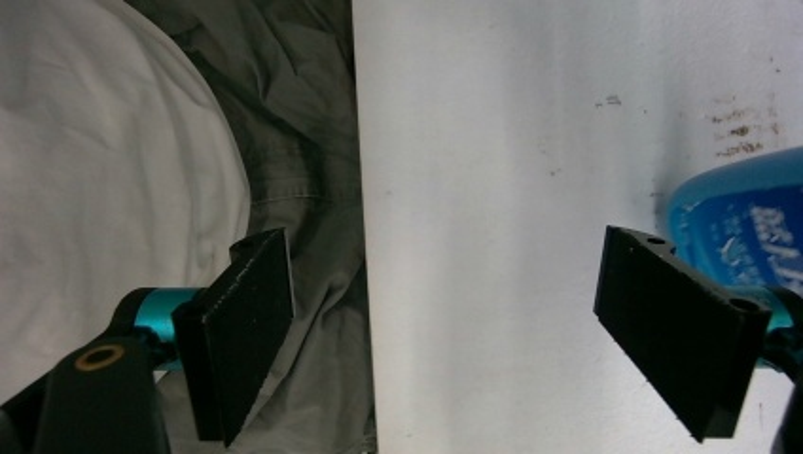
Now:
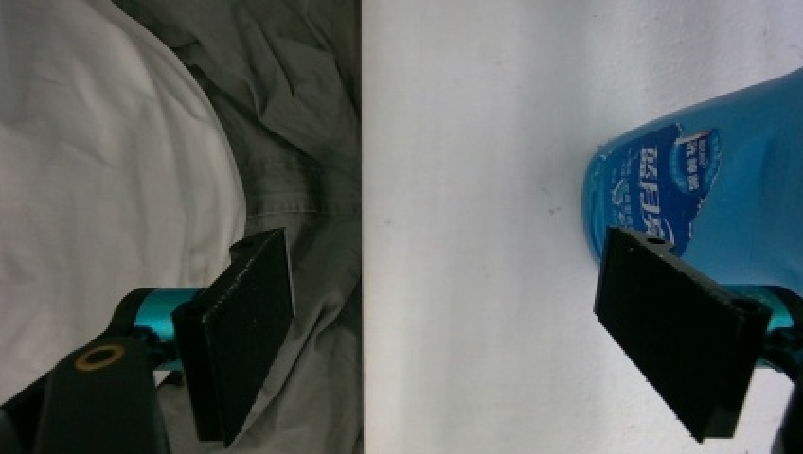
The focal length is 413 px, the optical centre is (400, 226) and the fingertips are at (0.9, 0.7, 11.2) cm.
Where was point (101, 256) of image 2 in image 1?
[108, 241]
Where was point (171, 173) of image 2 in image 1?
[174, 158]
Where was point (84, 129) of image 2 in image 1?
[86, 113]
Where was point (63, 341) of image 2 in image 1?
[72, 327]
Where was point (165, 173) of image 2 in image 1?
[169, 158]
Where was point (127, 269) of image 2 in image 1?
[136, 254]
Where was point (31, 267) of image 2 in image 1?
[39, 250]
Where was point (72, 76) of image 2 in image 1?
[72, 61]
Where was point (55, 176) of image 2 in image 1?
[60, 160]
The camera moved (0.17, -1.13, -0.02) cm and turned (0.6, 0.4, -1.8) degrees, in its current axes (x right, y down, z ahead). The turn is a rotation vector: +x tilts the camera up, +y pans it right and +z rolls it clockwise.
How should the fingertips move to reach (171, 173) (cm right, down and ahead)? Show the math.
Same point in image 1: (174, 158)
Lens distortion: small
Without the rotation = (174, 158) rotated by (-0.6, -0.4, 1.8) degrees = (173, 155)
Parallax in y = 155 − 173 = -18 px
Pixels from centre = 155 − 226 = -71 px
Depth = (focal length × move down − pixels from centre × move ahead) ÷ parallax = (413 × (-1.13) − (-71) × (-0.02)) ÷ (-18) = (-466.69 − 1.42) ÷ (-18) = -468.11 ÷ (-18) = 26.0 cm
Right of the camera ≈ -14.6 cm
Down from the camera ≈ -3.4 cm
From the fingertips = (right, down, depth) − fingertips = (-14.6, -3.4, 26.0) − (0.9, 0.7, 11.2) = (-15.5, -4.1, 14.8) cm
Would closing now pinch that exact spot? no
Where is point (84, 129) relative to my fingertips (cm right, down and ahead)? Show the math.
Same point in image 1: (86, 113)
Lens distortion: small
Without the rotation = (86, 113) rotated by (-0.6, -0.4, 1.8) degrees = (86, 107)
Parallax in y = 107 − 129 = -22 px
Pixels from centre = 107 − 226 = -119 px
Depth = (focal length × move down − pixels from centre × move ahead) ÷ parallax = (413 × (-1.13) − (-119) × (-0.02)) ÷ (-22) = (-466.69 − 2.38) ÷ (-22) = -469.07 ÷ (-22) = 21.3 cm
Right of the camera ≈ -16.5 cm
Down from the camera ≈ -5.1 cm
From the fingertips = (right, down, depth) − fingertips = (-16.5, -5.1, 21.3) − (0.9, 0.7, 11.2) = (-17.4, -5.8, 10.1) cm
Would closing now pinch that exact spot? no
